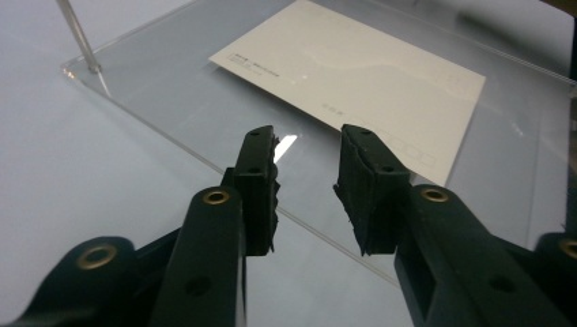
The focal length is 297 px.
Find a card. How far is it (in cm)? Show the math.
Position in the image: (354, 75)
Edges: (255, 27), (465, 132)
Size in pixels = √((465 − 255)² + (132 − 27)²) = 235 px
Real size ≈ 20.1 cm
Distance = focal length × real size ÷ size in pixels = 297 × 20.1 ÷ 235 = 25.4 cm
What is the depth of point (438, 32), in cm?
32.8
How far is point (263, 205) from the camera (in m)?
0.081
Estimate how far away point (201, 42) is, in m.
0.241
